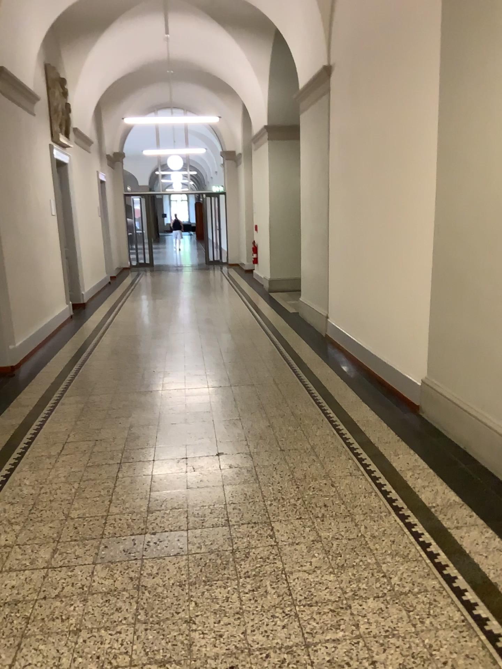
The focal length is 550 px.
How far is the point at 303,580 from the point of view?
226 centimetres

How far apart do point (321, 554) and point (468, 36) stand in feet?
9.60

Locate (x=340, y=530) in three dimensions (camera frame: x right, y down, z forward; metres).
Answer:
(0.41, 0.93, 2.61)

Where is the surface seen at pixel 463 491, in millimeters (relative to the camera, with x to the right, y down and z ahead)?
(1118, 843, 2943)

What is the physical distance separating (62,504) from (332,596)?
1.51m

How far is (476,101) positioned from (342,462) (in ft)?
7.24

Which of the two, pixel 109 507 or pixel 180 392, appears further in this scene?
pixel 180 392

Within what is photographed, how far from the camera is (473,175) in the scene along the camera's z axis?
10.6ft

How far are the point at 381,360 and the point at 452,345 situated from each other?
125 cm

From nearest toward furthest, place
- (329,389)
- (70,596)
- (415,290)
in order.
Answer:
(70,596) < (415,290) < (329,389)

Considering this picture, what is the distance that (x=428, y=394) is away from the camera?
395 cm

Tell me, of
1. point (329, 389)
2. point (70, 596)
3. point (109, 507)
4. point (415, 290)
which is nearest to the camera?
point (70, 596)

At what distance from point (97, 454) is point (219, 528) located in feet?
3.89

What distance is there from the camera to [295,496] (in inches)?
115

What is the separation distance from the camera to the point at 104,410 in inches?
169

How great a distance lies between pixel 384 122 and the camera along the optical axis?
4551 mm

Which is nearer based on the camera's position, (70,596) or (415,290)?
(70,596)

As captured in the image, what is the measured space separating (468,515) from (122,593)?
5.44 feet

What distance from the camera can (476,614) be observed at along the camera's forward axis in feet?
6.71

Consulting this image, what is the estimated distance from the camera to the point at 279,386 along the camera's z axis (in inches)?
189

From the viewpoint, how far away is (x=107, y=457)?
345 cm

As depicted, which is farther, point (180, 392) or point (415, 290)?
point (180, 392)

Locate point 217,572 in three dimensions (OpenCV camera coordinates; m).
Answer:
(-0.15, 1.01, 2.33)
